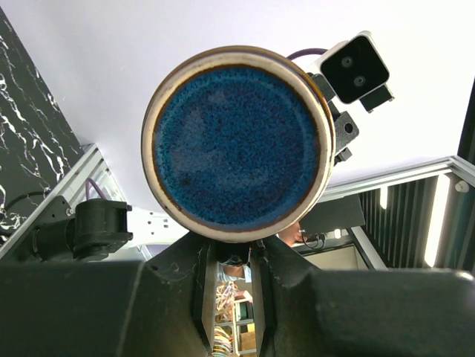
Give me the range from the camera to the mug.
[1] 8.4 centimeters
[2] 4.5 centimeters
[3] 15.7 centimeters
[1]
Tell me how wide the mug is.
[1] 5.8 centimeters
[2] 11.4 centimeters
[1]
